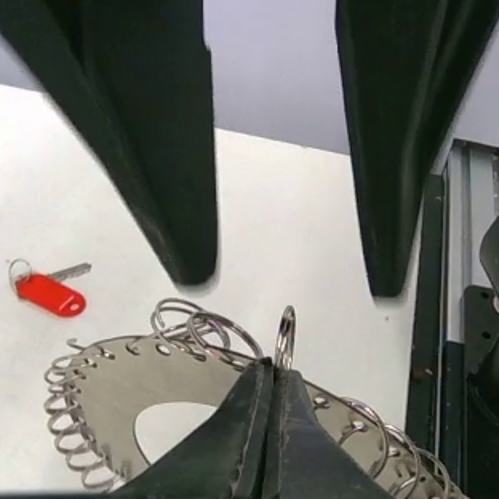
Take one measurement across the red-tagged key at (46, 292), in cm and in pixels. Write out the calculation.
Real size ≈ 4.9 cm
Opposite edges: (17, 279), (82, 310)
Size in the image = sqrt((82 - 17)^2 + (310 - 279)^2) = 72 px
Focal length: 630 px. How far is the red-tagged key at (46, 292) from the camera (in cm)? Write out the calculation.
Depth = focal length * real size / size in the image = 630 * 4.9 / 72 = 42.9 cm
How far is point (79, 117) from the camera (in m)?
0.12
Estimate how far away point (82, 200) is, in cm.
48.1
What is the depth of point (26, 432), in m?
0.34
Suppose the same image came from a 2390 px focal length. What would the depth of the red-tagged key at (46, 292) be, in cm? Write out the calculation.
Depth = focal length * real size / size in the image = 2390 * 4.9 / 72 = 162.7 cm
